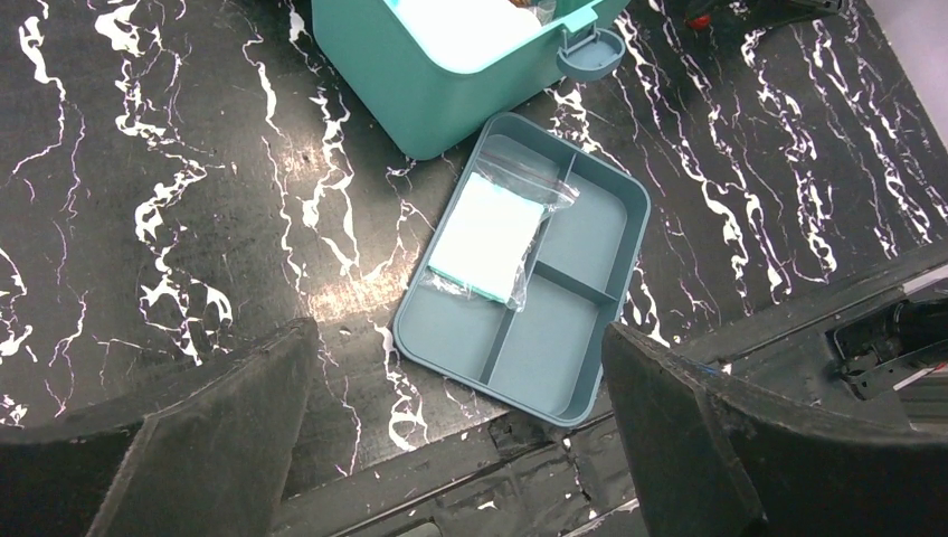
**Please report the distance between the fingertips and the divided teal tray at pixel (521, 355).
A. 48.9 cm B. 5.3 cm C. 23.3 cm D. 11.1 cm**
C

